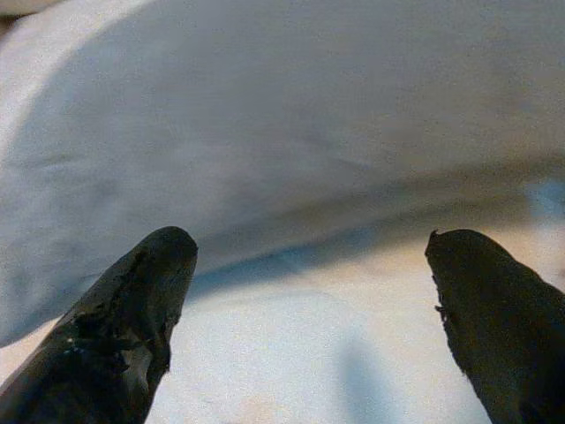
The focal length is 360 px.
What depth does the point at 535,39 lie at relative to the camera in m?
0.149

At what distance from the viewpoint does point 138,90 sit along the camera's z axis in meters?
0.188

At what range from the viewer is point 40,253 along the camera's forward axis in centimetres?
19.0

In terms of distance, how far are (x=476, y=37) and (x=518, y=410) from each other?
14.7 centimetres

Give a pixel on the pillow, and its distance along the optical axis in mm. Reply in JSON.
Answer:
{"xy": [291, 124], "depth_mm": 162}

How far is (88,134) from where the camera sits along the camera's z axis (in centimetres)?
18.9

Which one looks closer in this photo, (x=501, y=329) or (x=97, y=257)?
(x=501, y=329)

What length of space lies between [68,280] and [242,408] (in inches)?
5.13

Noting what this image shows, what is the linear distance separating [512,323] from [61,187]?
0.203 metres

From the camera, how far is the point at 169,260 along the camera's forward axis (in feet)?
0.279

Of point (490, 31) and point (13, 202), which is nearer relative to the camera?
point (490, 31)

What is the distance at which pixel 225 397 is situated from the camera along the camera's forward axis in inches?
9.10

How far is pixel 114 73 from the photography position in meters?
0.199

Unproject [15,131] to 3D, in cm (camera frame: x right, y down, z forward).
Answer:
(-15.8, -4.6, 21.1)

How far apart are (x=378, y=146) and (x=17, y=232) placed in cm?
19.2

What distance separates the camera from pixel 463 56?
15.2 cm

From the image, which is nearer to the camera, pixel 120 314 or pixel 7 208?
pixel 120 314

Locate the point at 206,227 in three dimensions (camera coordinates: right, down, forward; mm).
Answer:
(-37, 9, 174)
